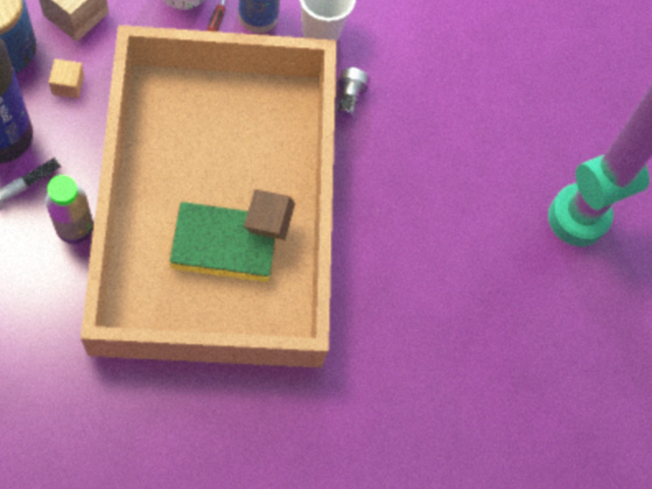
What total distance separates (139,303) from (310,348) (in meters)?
0.212

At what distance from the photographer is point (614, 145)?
1140 mm

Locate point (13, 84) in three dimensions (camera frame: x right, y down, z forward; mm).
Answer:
(-338, -173, 1171)

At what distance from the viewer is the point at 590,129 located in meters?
1.379

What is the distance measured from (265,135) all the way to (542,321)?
396 mm

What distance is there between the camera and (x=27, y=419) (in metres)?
1.191

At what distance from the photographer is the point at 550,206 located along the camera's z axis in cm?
132.5

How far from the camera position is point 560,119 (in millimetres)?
1380

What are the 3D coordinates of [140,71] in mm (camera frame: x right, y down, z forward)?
(-230, -214, 1341)

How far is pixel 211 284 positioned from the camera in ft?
4.130

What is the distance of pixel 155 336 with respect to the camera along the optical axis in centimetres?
115.8

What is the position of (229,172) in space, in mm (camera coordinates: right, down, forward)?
(-116, -87, 1308)

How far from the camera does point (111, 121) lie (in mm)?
1237

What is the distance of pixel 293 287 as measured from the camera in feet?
4.157
